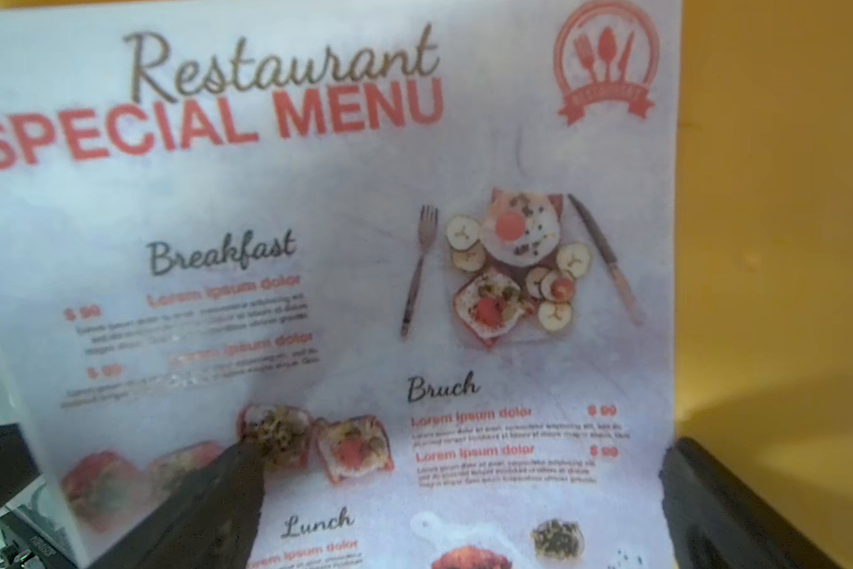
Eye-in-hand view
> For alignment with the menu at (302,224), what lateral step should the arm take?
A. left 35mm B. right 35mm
A. left 35mm
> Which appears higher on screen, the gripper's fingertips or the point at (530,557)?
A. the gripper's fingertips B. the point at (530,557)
A. the gripper's fingertips
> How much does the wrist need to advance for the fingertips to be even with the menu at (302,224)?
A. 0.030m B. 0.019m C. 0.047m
B. 0.019m
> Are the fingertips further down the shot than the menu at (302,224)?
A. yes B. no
A. yes
